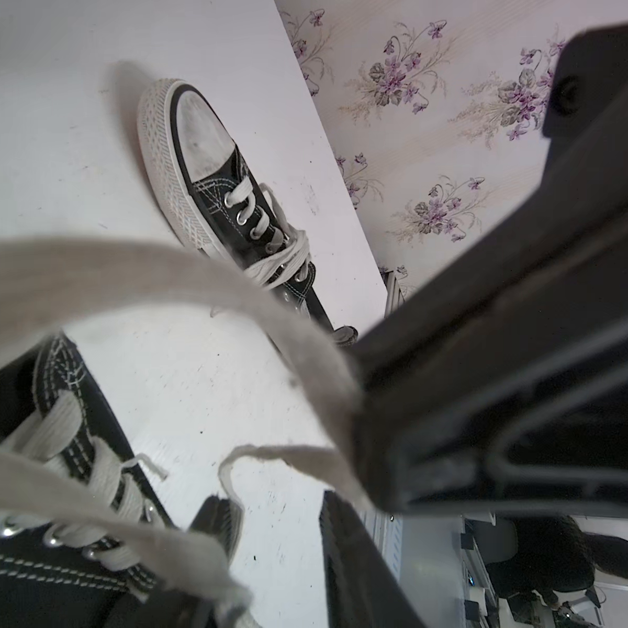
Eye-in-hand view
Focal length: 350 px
**Determine the left-right offset of the shoe near (224, 214) from the fingertips. Answer in cm. Round it.**
4 centimetres to the left

**Distance from the jaw tips to the shoe near (224, 214) along the approach axis? Answer in cm. Round it.**
17 centimetres

